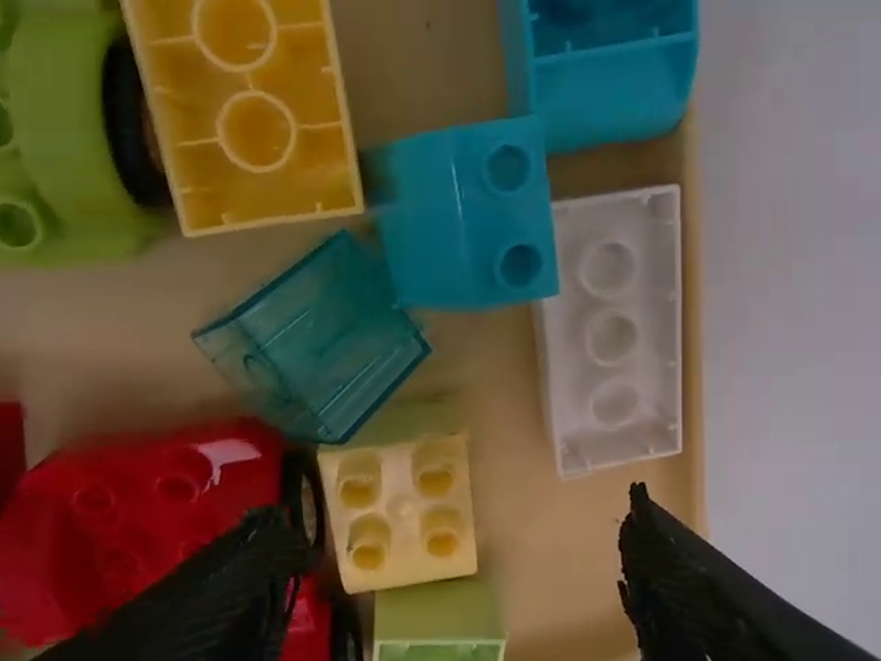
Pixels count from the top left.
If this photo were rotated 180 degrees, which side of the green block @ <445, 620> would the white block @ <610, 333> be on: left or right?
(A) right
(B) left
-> (B)
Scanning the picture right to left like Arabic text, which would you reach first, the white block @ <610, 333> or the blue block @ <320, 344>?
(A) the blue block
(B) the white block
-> (B)
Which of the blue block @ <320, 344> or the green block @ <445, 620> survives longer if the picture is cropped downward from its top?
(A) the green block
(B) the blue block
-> (A)
